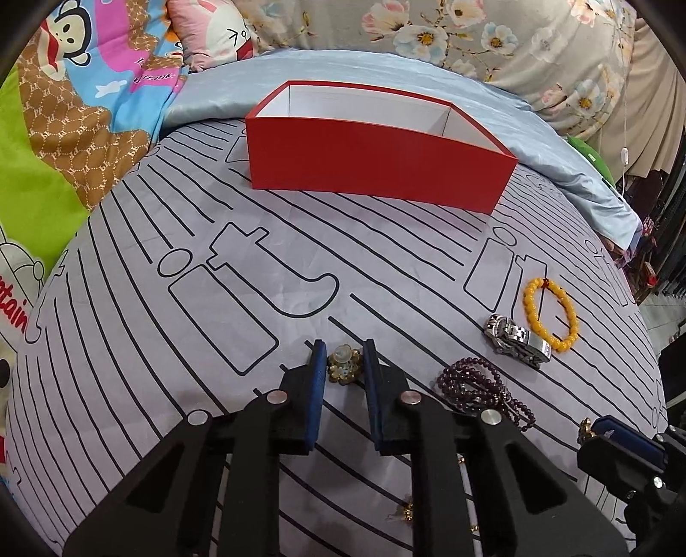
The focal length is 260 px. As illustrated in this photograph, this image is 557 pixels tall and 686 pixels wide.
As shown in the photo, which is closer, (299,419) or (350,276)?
(299,419)

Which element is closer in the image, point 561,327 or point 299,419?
point 299,419

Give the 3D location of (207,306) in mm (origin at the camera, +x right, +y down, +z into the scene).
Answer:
(-77, 16, 135)

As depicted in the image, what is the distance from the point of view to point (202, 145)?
0.259m

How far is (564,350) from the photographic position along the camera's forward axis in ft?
0.447

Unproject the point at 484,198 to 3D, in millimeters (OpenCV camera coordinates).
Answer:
(130, -74, 210)

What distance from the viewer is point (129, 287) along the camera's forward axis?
132 mm

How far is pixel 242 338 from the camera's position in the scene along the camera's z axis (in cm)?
12.7

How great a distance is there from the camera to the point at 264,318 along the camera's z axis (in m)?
0.136

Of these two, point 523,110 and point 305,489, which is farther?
point 523,110

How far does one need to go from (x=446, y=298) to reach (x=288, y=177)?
5.91 inches

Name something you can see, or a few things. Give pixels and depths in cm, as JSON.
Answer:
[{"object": "light blue blanket", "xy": [215, 94], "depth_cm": 30.7}, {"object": "striped bed sheet", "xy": [172, 364], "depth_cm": 11.1}]

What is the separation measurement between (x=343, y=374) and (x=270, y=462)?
0.228 ft

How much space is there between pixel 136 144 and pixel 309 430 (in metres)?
0.407

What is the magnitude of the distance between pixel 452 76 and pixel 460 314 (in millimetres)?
1049

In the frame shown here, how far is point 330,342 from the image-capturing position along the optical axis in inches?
5.21

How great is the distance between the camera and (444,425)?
2.47 inches

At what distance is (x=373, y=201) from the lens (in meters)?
0.210
